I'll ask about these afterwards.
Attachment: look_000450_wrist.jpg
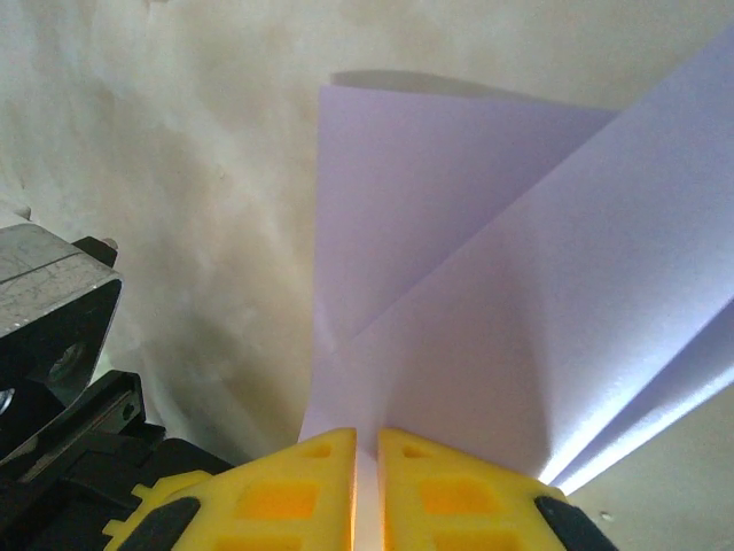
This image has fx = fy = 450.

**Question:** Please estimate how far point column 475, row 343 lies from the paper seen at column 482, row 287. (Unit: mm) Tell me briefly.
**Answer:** It comes to 10 mm.

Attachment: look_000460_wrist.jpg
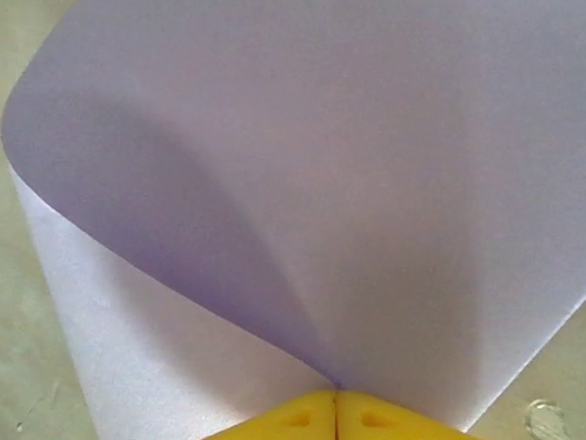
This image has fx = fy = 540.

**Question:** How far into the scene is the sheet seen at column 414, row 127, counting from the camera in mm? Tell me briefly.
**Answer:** 81 mm from the camera.

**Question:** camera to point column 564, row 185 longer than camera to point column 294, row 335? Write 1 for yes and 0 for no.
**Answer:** 0

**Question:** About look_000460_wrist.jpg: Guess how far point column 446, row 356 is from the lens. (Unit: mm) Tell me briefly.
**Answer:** About 83 mm.

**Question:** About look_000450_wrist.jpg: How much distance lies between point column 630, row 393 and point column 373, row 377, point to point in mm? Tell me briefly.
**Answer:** approx 47 mm

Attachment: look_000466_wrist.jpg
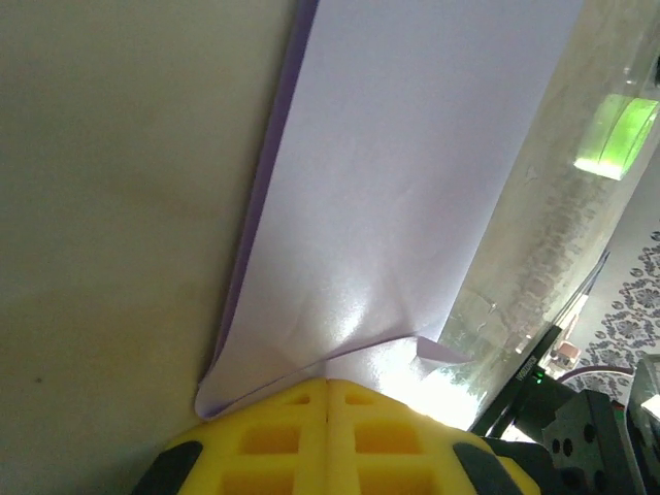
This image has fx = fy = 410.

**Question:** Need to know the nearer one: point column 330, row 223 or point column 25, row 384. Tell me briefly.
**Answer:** That would be point column 25, row 384.

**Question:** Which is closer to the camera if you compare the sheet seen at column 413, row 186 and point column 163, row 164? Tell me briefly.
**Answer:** I'd say point column 163, row 164.

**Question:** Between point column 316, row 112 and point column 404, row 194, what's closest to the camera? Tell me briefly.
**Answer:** Going with point column 316, row 112.

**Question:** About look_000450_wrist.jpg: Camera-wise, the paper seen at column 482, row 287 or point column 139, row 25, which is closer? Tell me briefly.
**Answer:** The paper seen at column 482, row 287, by the look of it.

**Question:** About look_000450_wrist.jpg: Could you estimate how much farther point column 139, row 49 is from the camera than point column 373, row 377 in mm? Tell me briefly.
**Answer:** Close to 24 mm.

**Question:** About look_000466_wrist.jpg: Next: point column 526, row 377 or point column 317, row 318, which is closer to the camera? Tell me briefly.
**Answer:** Point column 317, row 318 is nearer.

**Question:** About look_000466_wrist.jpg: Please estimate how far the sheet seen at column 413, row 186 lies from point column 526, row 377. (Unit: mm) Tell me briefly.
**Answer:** Roughly 373 mm.

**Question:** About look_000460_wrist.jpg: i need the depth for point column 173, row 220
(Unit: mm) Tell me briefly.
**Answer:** That's 104 mm.

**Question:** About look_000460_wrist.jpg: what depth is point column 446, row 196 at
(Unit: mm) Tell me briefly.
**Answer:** Its depth is about 80 mm.

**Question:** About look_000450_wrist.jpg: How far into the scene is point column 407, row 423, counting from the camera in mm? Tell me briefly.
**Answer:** 90 mm, roughly.

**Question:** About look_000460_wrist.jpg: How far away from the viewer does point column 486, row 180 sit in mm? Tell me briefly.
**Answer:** Somewhere near 77 mm.

